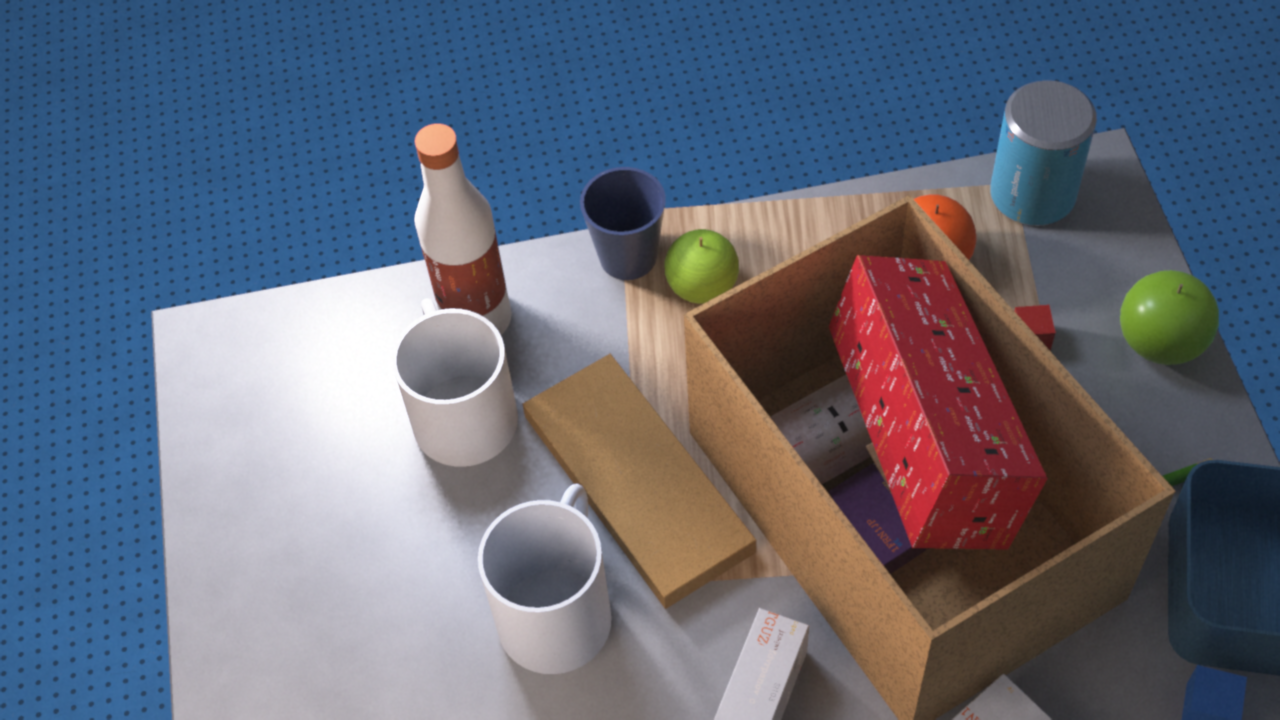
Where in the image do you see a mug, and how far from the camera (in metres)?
(547,574), 1.324 metres

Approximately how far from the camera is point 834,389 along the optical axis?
1.33 m

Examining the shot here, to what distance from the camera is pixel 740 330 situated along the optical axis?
130.0 cm

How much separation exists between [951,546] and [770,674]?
0.544 ft

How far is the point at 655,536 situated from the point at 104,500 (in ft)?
3.84

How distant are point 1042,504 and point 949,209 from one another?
0.840 feet

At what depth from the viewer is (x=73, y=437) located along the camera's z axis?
7.548 feet

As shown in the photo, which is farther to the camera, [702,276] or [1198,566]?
[702,276]

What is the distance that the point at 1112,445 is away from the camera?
46.78 inches

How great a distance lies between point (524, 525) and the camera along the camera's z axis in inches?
49.53

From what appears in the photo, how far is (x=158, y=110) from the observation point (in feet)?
8.56

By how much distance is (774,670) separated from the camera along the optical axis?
4.021 ft

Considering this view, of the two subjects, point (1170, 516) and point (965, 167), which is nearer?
point (1170, 516)

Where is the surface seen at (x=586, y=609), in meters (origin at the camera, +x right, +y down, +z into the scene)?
(-0.038, 0.177, 1.220)

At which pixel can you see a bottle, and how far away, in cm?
(458,233), 132.4 cm

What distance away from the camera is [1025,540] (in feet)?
4.33

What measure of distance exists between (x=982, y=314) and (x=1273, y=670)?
33.2cm

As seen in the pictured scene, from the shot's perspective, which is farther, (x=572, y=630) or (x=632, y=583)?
(x=632, y=583)

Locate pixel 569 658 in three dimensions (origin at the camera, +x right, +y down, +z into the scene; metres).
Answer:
(-0.052, 0.219, 1.265)
